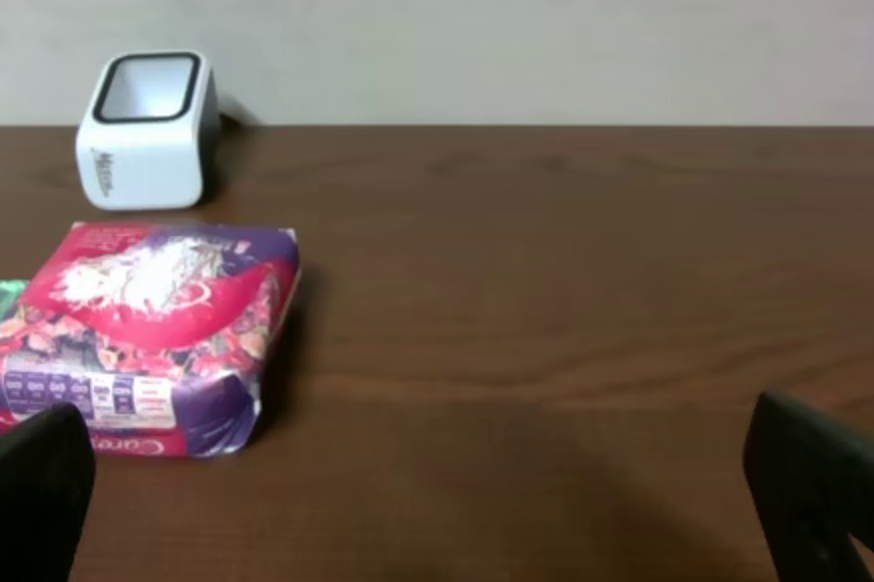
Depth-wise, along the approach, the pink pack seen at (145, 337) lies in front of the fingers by 159 millimeters.
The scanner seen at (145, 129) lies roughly 418 millimeters from the fingertips.
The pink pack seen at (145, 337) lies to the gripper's left.
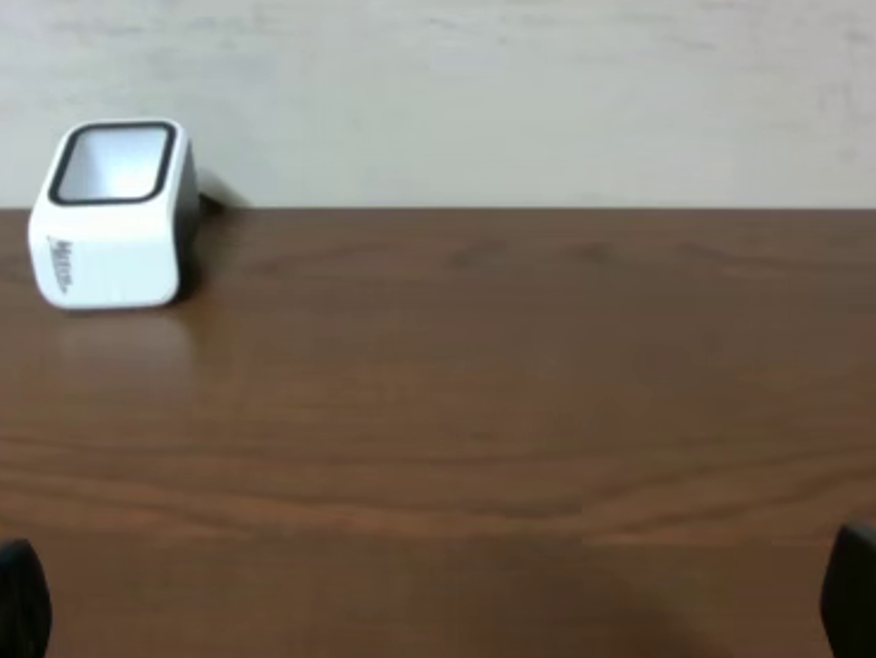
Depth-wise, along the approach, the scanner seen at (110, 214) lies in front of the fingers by 368 millimeters.
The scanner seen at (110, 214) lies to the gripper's left.
